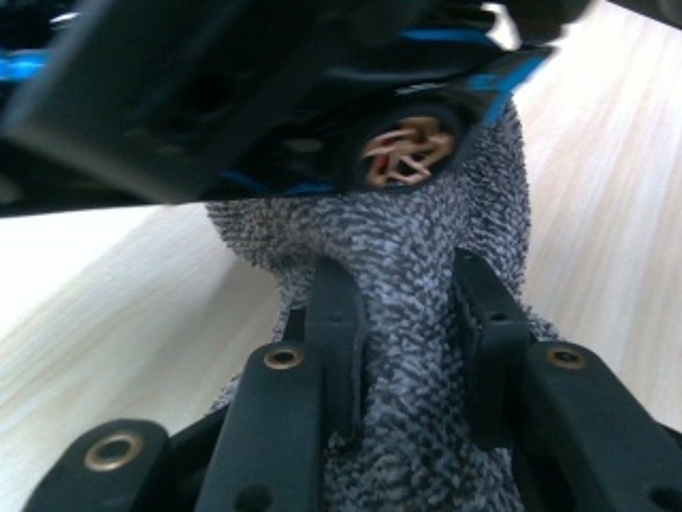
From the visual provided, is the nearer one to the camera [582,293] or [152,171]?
[152,171]

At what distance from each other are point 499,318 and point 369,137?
1.41 inches

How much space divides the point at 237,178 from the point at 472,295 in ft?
0.140

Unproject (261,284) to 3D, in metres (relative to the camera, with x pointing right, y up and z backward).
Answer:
(-0.030, -0.011, -0.174)

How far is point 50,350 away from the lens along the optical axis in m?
0.153

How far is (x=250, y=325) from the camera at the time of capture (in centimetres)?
16.5

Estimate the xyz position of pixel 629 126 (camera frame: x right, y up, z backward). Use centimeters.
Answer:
(16.4, 7.3, -25.6)

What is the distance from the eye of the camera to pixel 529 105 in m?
0.256

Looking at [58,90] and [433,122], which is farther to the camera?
[433,122]

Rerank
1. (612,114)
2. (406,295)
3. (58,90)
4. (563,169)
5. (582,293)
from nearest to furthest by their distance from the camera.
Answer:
(58,90) < (406,295) < (582,293) < (563,169) < (612,114)

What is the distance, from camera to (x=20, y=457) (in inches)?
5.32

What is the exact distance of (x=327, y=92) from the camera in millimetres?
69

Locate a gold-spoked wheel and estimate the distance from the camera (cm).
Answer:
[403, 154], 8.3 cm

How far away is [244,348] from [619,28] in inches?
13.33

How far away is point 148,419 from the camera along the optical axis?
0.479ft

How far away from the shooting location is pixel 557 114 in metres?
0.255

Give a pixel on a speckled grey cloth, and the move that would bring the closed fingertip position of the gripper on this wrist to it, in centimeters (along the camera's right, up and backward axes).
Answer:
(403, 246), offset (-0.2, 0.9, 3.5)

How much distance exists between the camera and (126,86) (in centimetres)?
5.2
